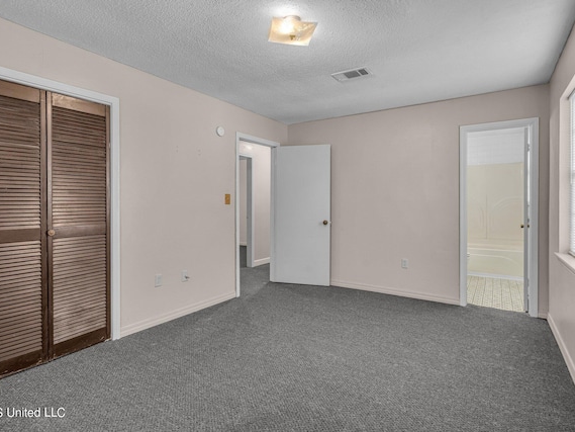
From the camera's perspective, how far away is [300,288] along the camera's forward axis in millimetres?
4449

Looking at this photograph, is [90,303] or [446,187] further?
[446,187]

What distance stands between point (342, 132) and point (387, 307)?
234cm

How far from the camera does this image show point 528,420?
170 cm

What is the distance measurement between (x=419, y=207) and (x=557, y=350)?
6.25 ft

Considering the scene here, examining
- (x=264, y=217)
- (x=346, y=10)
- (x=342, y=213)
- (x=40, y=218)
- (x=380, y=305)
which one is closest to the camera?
(x=346, y=10)

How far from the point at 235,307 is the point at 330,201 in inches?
74.9

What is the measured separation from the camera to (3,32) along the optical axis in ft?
7.34

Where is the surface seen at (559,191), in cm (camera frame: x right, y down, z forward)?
(219, -19, 259)

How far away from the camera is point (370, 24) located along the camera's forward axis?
220 centimetres

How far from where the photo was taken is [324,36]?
93.5 inches

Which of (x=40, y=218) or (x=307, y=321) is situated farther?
(x=307, y=321)

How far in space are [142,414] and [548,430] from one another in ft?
6.91

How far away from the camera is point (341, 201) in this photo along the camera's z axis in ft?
14.8

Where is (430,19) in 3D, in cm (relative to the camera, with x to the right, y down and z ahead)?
(93, -126, 211)

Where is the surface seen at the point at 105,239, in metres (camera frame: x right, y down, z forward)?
(-1.50, 0.19, 2.82)

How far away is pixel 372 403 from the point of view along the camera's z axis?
1.90m

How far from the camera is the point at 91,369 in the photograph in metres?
2.35

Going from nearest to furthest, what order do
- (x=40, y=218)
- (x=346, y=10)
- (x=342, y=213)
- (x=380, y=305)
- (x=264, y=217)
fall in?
(x=346, y=10) → (x=40, y=218) → (x=380, y=305) → (x=342, y=213) → (x=264, y=217)

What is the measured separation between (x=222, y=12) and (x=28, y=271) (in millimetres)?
2166

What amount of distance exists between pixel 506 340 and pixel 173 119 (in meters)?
3.60

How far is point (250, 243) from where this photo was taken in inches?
235

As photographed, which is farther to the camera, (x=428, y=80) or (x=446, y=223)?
(x=446, y=223)
